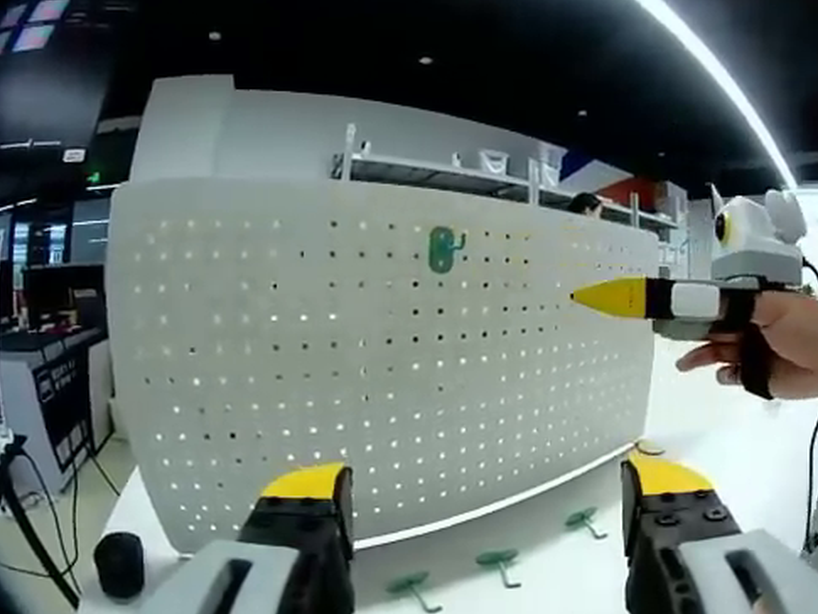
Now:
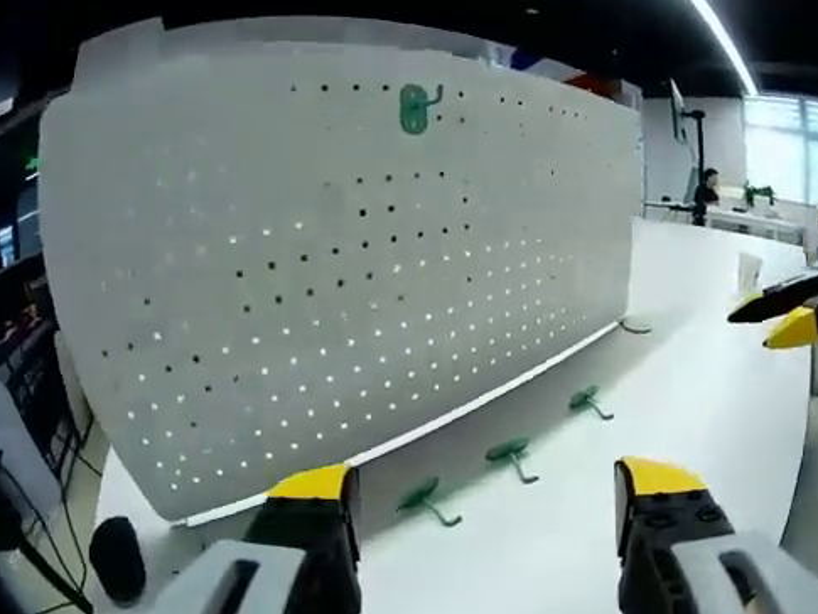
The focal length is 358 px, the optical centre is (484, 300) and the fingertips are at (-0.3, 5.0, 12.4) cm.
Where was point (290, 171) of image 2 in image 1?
[329, 281]
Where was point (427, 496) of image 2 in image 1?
[415, 585]
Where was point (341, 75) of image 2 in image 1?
[379, 214]
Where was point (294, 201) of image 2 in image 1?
[330, 297]
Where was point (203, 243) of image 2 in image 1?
[247, 314]
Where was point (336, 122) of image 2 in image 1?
[372, 251]
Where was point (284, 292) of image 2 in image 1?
[312, 371]
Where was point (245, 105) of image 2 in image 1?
[294, 223]
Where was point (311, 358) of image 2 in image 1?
[329, 430]
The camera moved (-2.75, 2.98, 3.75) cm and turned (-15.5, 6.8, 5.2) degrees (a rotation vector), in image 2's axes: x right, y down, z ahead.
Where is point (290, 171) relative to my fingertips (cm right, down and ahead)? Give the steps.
Same point in image 1: (329, 281)
Lens distortion: too large to triangulate
Estimated depth ≈ 21.7 cm
Right of the camera ≈ -13.8 cm
Down from the camera ≈ -9.3 cm
From the fingertips = (right, down, depth) − fingertips = (-13.8, -9.3, 21.7) − (-0.3, 5.0, 12.4) = (-13.5, -14.3, 9.3) cm
Between the fingers? no
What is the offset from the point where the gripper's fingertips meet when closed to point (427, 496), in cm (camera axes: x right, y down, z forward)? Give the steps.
Same point in image 1: (415, 585)
Lens distortion: too large to triangulate
Estimated depth ≈ 27.3 cm
Right of the camera ≈ -4.9 cm
Down from the camera ≈ 16.9 cm
From the fingertips = (right, down, depth) − fingertips = (-4.9, 16.9, 27.3) − (-0.3, 5.0, 12.4) = (-4.6, 11.9, 14.9) cm
Between the fingers? no
